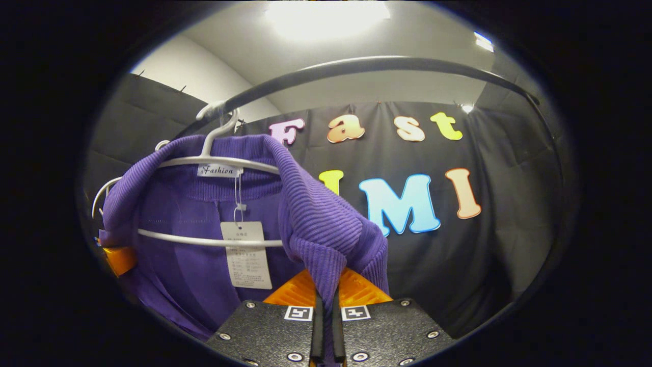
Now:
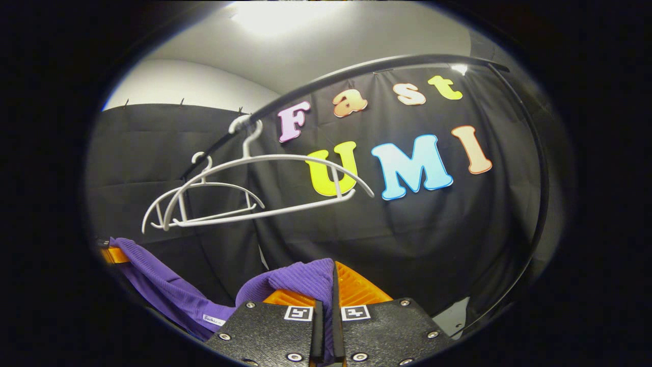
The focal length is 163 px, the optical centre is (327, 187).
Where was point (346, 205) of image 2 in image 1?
hidden
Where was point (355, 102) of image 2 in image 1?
[352, 129]
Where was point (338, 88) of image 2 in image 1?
[337, 111]
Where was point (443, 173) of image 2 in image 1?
[431, 216]
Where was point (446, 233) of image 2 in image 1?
[426, 277]
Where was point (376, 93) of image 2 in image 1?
[375, 122]
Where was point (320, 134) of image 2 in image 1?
[308, 157]
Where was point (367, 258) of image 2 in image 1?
hidden
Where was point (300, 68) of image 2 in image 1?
[305, 86]
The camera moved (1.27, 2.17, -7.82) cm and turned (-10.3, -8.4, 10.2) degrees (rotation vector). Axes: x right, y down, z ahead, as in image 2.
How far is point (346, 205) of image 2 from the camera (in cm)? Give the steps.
Same point in image 1: hidden, so can't triangulate
Depth ≈ 79.8 cm
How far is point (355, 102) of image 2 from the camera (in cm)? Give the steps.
Same point in image 1: (352, 129)
Lens distortion: too large to triangulate
Depth ≈ 89.0 cm
